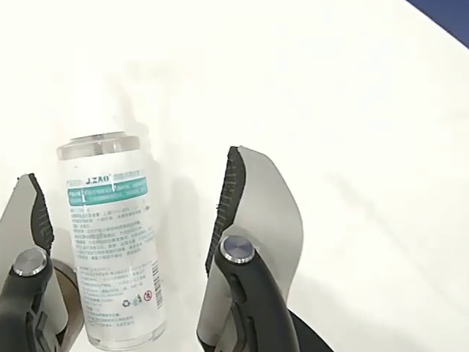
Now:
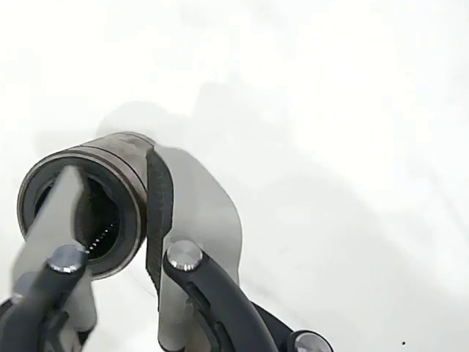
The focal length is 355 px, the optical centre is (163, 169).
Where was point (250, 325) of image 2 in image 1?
on the gripper
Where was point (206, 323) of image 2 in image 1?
on the gripper
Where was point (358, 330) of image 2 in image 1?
out of view
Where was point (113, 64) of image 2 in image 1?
[6, 190]
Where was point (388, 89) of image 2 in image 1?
hidden
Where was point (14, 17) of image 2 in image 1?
out of view
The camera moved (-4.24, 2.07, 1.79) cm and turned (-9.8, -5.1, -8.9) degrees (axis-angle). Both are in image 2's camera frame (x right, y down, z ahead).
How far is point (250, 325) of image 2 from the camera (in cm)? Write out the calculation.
In image 1: it moves with the camera, so can't triangulate
Depth ≈ 7.3 cm
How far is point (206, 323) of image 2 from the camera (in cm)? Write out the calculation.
In image 1: it moves with the camera, so can't triangulate
Depth ≈ 7.9 cm
